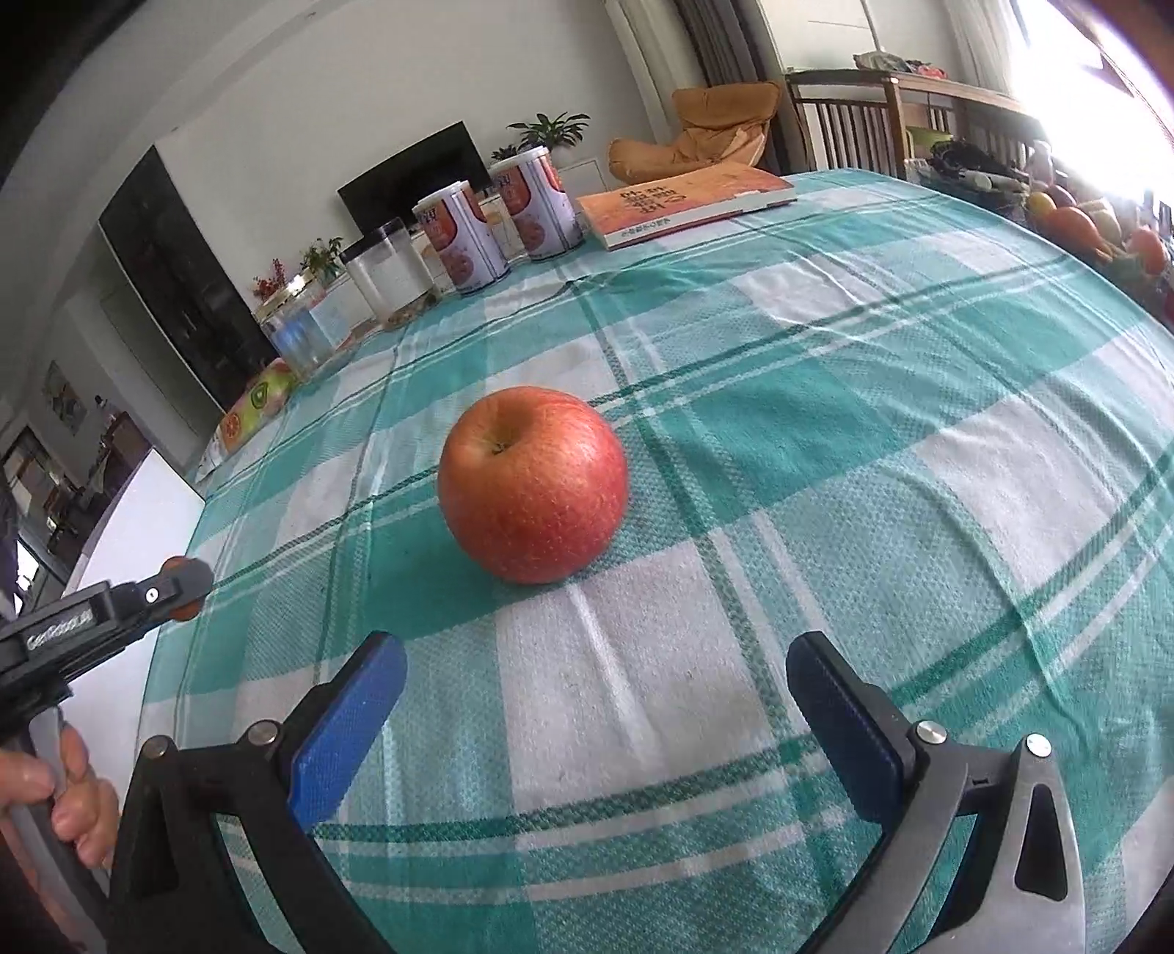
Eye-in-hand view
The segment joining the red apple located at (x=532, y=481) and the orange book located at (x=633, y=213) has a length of 371mm.
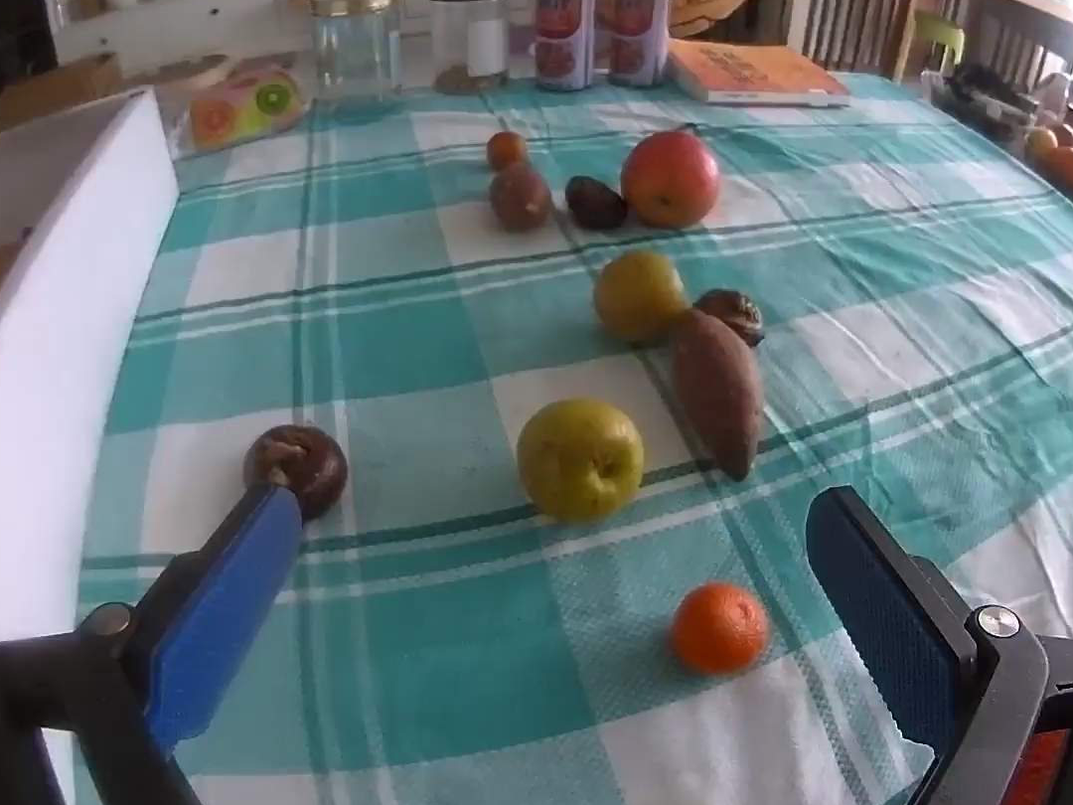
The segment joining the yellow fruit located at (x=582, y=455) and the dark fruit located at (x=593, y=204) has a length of 227mm.
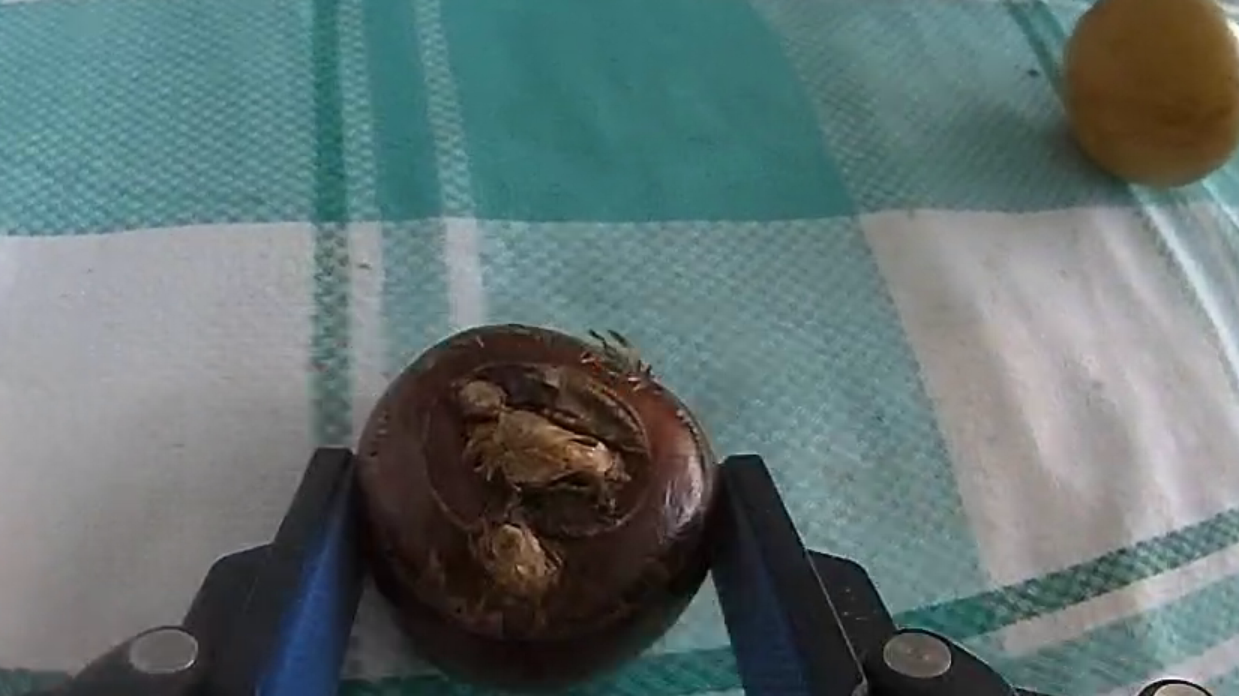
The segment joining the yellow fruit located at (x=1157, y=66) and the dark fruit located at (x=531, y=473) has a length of 161mm.
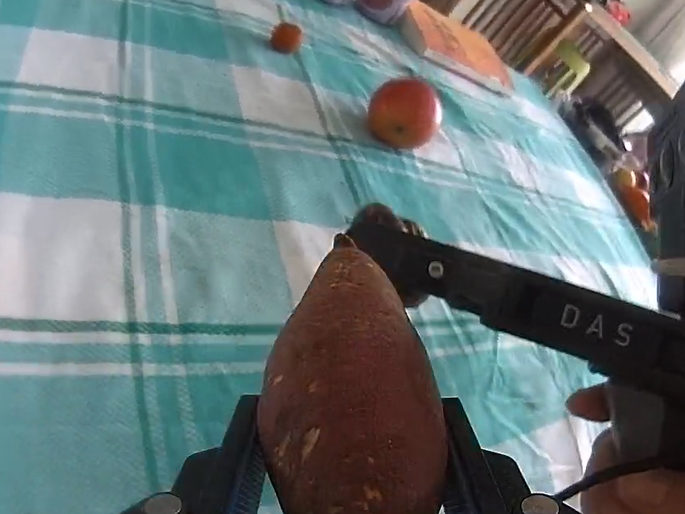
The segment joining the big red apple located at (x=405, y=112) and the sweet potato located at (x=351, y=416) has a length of 377mm.
